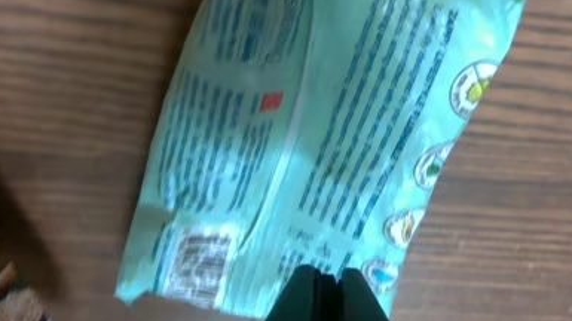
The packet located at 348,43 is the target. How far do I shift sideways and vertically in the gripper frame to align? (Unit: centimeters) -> Move the gripper 0.5cm right and 4.4cm up.
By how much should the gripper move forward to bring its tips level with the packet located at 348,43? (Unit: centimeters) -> 2.1cm ahead.
